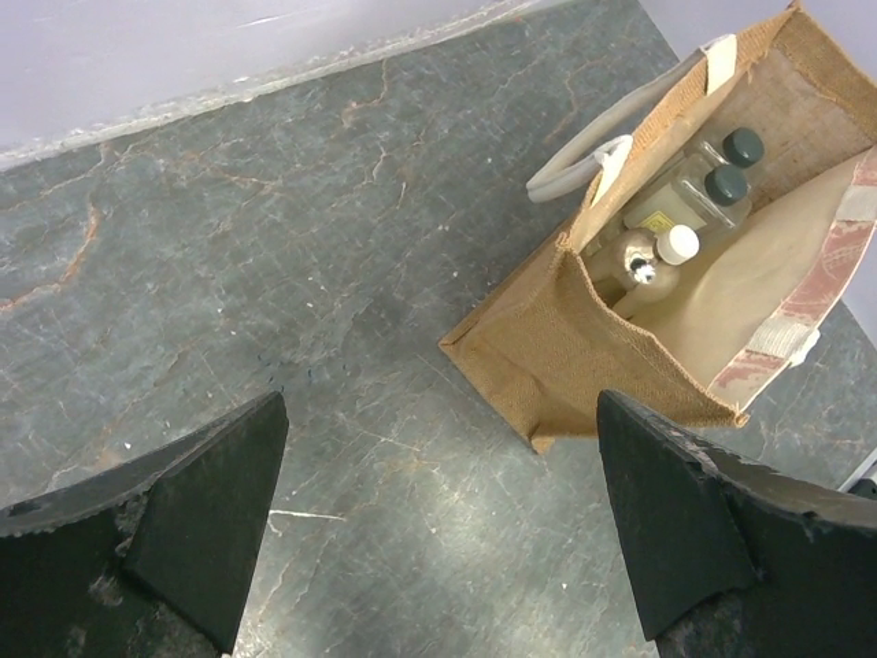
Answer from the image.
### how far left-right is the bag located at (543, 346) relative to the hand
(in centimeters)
7.5 cm right.

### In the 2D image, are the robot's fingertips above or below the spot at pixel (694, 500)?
Above.

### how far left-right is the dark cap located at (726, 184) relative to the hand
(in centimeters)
24.6 cm right.

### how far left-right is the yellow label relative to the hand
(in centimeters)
20.7 cm right.

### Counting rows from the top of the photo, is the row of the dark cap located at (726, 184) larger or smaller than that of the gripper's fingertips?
Smaller.

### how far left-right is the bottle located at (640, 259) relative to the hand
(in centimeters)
17.7 cm right.

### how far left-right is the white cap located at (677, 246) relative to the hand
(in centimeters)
19.6 cm right.

